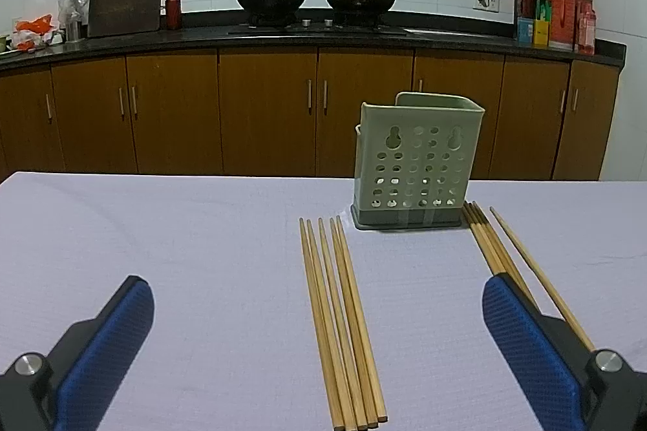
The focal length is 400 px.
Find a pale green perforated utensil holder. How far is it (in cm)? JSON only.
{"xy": [416, 162], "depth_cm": 43.2}
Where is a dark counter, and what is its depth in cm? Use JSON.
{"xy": [258, 39], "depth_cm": 147.4}
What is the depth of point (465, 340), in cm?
29.5
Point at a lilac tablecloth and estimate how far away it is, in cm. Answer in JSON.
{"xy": [193, 395], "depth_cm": 24.0}
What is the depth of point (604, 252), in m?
0.40
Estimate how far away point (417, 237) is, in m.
0.45
